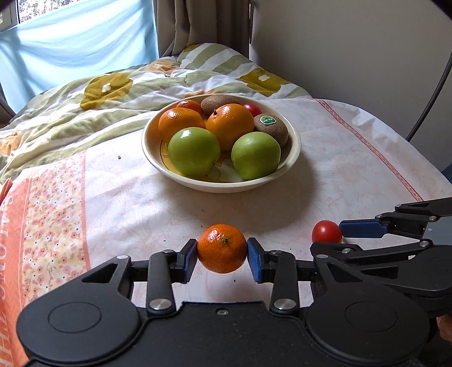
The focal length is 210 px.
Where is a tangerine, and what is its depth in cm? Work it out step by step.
Location: (222, 245)
Endpoints: (222, 224), (222, 273)
Span in the image = 273 − 224 = 49 px
Physical span ≈ 3.4 cm
Depth = focal length × physical span / span in the image = 210 × 3.4 / 49 = 14.6 cm
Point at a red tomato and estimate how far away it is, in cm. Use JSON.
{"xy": [325, 231], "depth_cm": 18.0}
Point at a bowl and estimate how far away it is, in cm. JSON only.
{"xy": [220, 170], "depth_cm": 24.7}
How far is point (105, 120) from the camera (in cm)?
62.8
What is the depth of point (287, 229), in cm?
20.9
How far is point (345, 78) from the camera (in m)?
0.717
